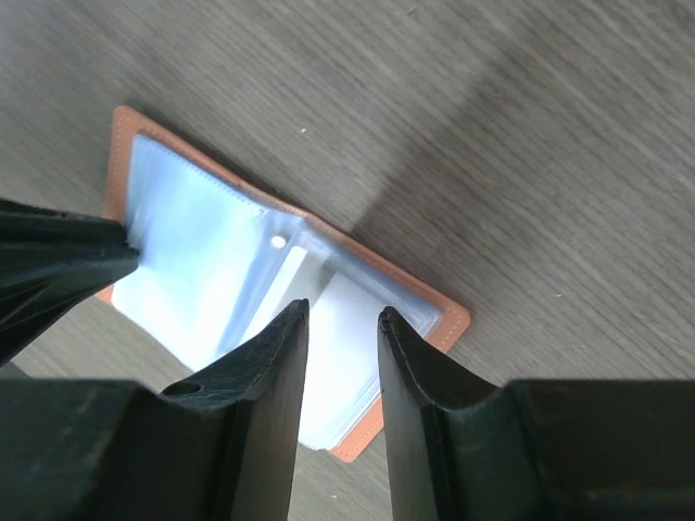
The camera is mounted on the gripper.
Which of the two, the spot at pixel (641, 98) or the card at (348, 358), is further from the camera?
the card at (348, 358)
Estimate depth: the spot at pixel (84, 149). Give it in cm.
18.3 cm
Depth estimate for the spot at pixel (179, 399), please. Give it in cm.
4.1 cm
